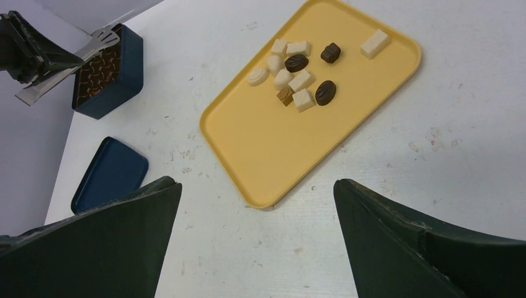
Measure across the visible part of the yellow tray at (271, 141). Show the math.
Physical size ≈ 30.9 cm
Edges: (223, 166), (377, 21)
Apparent size = √((377 - 223)² + (166 - 21)²) = 212 px
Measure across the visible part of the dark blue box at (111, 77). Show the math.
Physical size ≈ 23.5 cm
Edges: (82, 113), (142, 40)
Apparent size = √((142 - 82)² + (113 - 40)²) = 94 px
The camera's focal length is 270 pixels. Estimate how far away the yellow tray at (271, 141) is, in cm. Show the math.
Distance = focal length · physical size / apparent size = 270 · 30.9 / 212 = 39.4 cm
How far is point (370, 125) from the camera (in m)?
0.342
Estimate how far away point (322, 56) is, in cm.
38.6
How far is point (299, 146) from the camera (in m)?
0.381
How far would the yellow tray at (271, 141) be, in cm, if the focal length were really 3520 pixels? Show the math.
Distance = focal length · physical size / apparent size = 3520 · 30.9 / 212 = 513.1 cm
